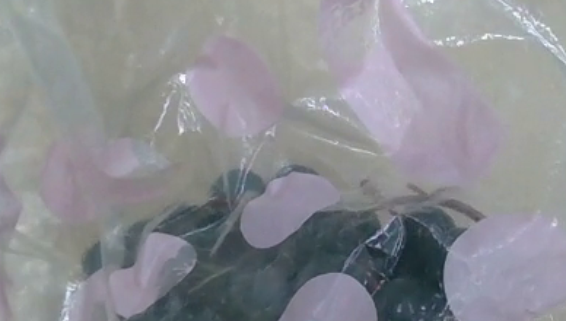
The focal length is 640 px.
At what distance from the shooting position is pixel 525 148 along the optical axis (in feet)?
0.84

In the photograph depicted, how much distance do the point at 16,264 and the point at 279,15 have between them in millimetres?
134

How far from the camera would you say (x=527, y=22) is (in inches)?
10.48

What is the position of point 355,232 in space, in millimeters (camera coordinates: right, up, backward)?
(16, -16, -137)

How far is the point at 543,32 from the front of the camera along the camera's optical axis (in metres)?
0.27

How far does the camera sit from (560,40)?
266 millimetres

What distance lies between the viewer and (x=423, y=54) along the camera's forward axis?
173 millimetres

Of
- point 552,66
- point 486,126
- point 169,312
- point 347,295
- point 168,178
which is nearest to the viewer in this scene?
point 347,295

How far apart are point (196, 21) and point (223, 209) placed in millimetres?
117

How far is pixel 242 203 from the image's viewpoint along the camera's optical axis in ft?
0.52

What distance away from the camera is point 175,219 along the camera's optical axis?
162mm

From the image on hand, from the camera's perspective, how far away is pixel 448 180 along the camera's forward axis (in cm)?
16.0

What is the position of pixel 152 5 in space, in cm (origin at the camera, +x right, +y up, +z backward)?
(-5.0, 5.9, -25.6)

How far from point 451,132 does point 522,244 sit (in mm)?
38

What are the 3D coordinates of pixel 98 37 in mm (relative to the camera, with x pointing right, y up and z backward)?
(-70, 46, -252)

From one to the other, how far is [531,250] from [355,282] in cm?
4.5

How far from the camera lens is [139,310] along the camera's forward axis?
0.495ft

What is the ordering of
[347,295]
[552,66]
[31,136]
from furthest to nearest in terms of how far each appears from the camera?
[552,66] > [31,136] > [347,295]

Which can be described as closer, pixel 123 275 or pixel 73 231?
pixel 123 275

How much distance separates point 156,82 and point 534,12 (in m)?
0.16

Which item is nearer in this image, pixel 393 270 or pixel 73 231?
pixel 393 270

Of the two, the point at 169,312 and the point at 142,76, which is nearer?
the point at 169,312

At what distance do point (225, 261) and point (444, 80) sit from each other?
0.249 ft
